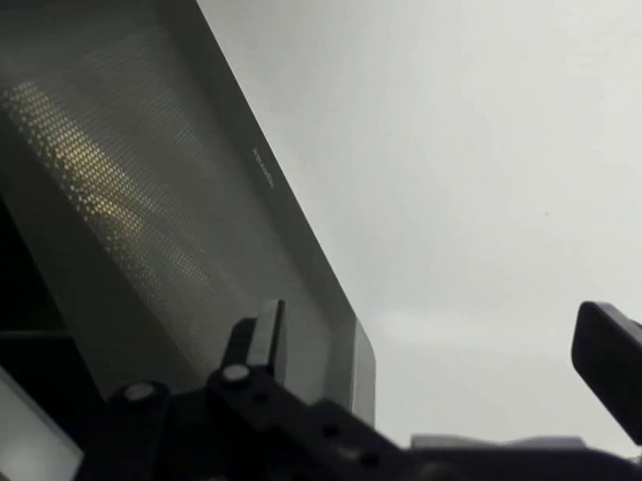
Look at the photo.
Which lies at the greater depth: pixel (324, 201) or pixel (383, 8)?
Pixel (324, 201)
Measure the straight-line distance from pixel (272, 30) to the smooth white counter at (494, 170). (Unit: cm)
Approx. 16.5 cm
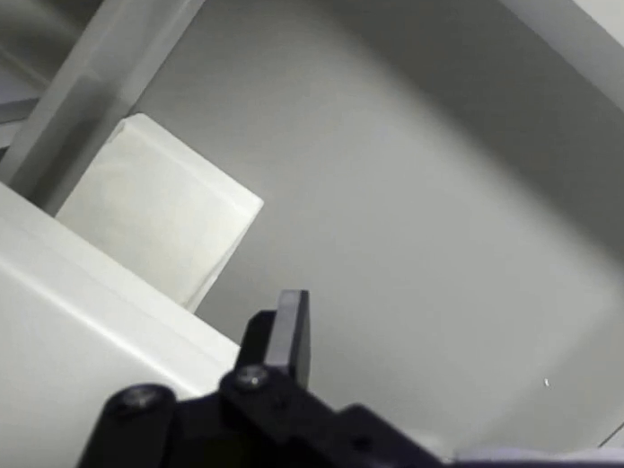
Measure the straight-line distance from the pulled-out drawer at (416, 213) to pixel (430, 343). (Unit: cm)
Approx. 11.2 cm
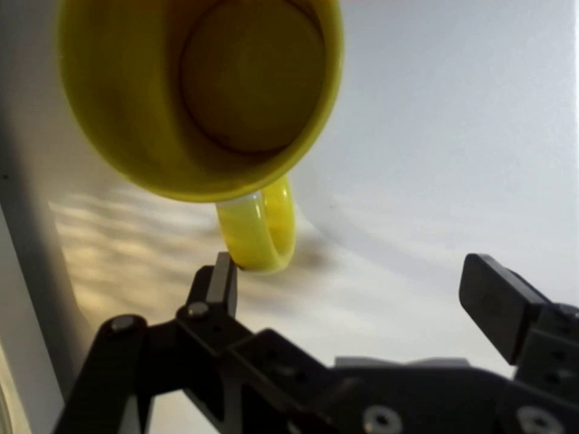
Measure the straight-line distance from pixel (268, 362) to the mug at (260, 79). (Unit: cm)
Approx. 14.9 cm
